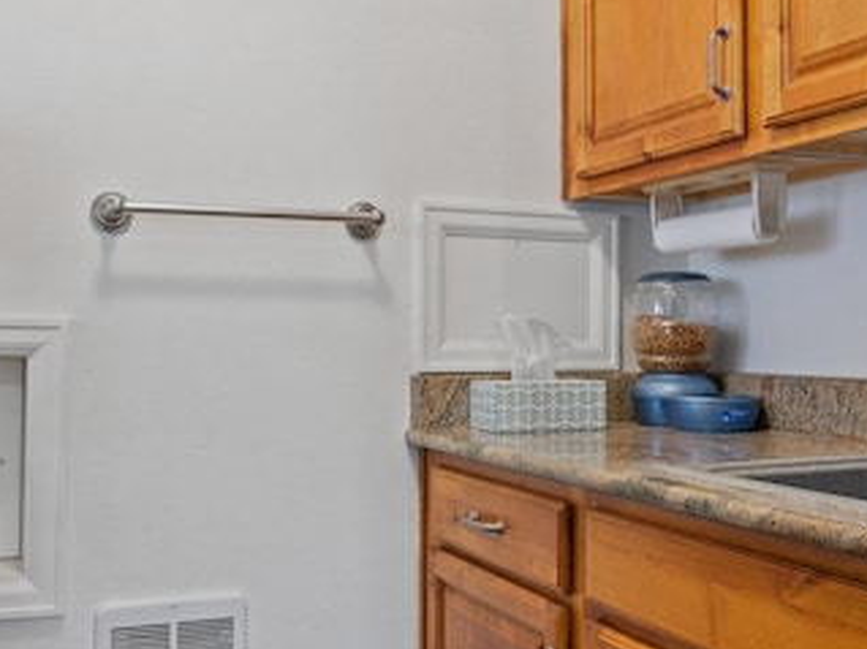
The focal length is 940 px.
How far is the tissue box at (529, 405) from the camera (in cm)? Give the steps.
Edges: (469, 405), (606, 405)
Actual span ~ 25.9 cm
Span in pixels = 606 - 469 = 137 px
Distance = focal length * actual span / span in pixels = 940 * 25.9 / 137 = 177.7 cm
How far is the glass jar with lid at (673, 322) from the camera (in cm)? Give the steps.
Edges: (673, 270), (673, 373)
Actual span ~ 20.8 cm
Span in pixels = 373 - 270 = 103 px
Distance = focal length * actual span / span in pixels = 940 * 20.8 / 103 = 189.8 cm
